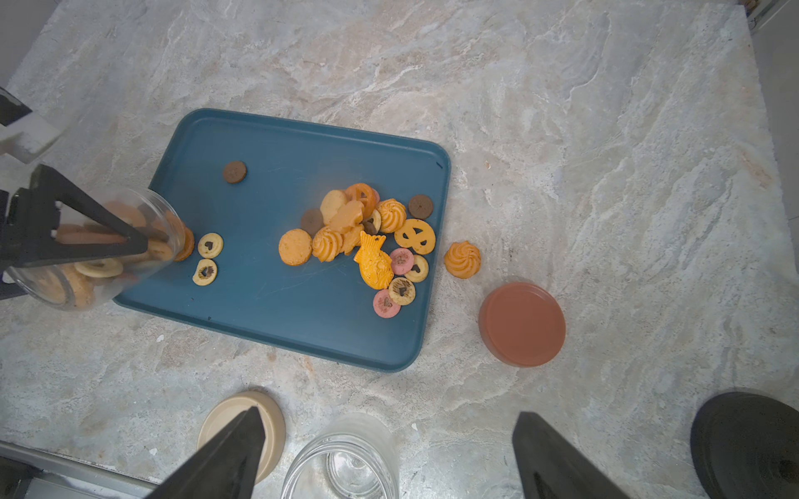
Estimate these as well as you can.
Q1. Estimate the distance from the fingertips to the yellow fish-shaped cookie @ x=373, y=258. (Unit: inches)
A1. 8.5

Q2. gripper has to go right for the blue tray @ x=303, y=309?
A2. No

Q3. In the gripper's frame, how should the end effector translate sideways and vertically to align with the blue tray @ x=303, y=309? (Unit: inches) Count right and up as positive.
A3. -3.9, -3.9

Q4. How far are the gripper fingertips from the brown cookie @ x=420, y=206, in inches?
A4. 10.9

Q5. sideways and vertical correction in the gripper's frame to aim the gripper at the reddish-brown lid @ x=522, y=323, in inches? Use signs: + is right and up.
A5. 5.5, -3.6

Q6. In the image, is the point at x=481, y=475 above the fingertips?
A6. No

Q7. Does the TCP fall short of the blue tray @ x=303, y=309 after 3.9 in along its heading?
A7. Yes

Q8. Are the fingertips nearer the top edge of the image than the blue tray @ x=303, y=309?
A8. No

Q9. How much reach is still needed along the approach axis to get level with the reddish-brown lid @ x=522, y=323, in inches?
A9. 6.8

